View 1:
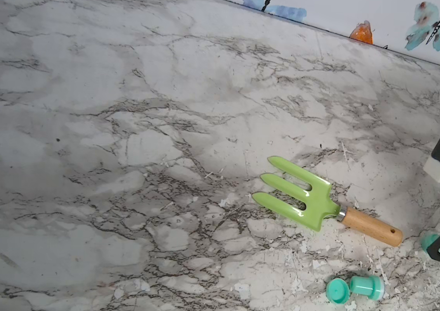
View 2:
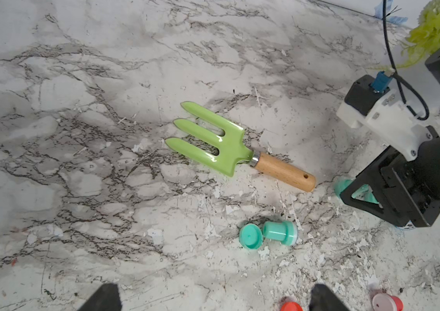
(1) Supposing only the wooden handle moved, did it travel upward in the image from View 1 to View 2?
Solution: Yes
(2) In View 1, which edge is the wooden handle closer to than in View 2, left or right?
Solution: Right
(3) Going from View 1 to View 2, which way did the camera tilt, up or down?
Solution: Down
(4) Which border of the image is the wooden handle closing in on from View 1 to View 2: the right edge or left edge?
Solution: Left edge
